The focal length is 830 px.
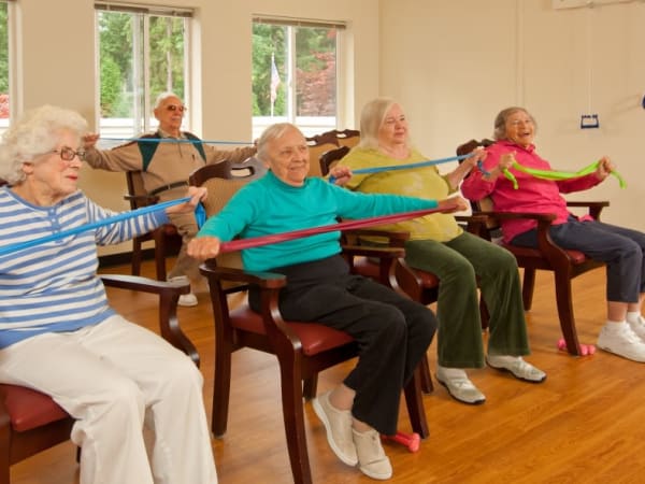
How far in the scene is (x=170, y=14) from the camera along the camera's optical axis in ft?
19.9

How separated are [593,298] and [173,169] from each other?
8.59ft

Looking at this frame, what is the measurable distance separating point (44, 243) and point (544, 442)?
5.58 ft

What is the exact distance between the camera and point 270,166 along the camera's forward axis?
8.84 feet

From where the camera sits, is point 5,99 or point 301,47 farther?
point 301,47

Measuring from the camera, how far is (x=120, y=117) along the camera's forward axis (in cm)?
602

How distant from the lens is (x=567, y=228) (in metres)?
3.77

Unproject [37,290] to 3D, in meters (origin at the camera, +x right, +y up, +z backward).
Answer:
(-0.73, -0.13, -2.12)

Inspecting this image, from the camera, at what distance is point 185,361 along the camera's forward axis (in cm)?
207

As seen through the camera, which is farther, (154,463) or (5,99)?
(5,99)

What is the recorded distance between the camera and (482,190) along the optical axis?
150 inches

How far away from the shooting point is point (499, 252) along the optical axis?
3.28 m

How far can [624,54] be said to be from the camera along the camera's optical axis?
19.3 feet

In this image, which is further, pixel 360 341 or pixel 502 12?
pixel 502 12

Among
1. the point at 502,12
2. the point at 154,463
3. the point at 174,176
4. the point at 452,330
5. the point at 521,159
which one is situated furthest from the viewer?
the point at 502,12

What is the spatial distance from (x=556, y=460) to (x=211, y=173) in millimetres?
1490

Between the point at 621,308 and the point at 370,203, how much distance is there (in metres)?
1.47

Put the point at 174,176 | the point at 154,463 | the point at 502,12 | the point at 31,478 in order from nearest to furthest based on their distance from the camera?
the point at 154,463, the point at 31,478, the point at 174,176, the point at 502,12

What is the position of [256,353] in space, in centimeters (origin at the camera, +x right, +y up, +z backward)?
(-30, -50, -372)

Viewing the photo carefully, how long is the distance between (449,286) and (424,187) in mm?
482

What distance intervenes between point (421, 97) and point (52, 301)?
5.42 metres

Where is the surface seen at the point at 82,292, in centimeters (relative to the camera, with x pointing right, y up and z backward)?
(-64, -13, -220)

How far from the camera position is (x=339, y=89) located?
7.22 metres
